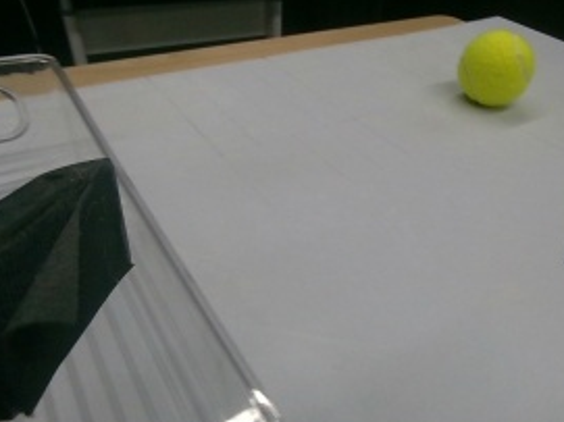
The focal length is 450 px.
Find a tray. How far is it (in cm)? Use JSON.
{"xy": [155, 389], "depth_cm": 17.5}
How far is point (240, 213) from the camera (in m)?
0.267
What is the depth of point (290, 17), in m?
1.789
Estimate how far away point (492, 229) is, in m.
0.277
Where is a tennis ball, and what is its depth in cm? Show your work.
Position in the image: (496, 63)
Edge pixels: (458, 67), (533, 67)
Size in pixels = 533 − 458 = 75 px
True size ≈ 6.4 cm
Distance = focal length × true size / size in pixels = 450 × 6.4 / 75 = 38.4 cm
